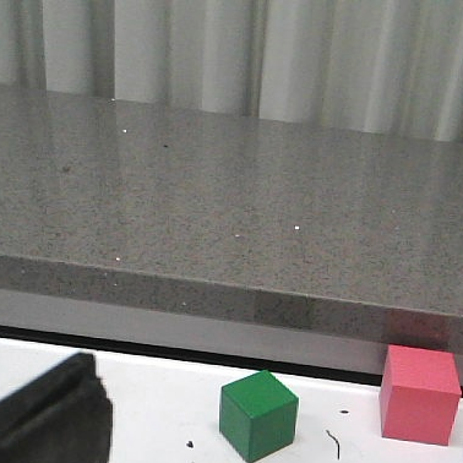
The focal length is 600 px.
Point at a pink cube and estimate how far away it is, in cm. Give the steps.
Location: (420, 385)
Edge pixels: (414, 440), (426, 351)
Span in the image = √((426 − 414)² + (440 − 351)²) = 90 px
Real span ≈ 8.0 cm
Distance from the camera = focal length × real span ÷ span in the image = 600 × 8.0 ÷ 90 = 53.3 cm
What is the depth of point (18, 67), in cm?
117.0
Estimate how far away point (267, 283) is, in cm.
57.9
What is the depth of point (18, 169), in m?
0.777
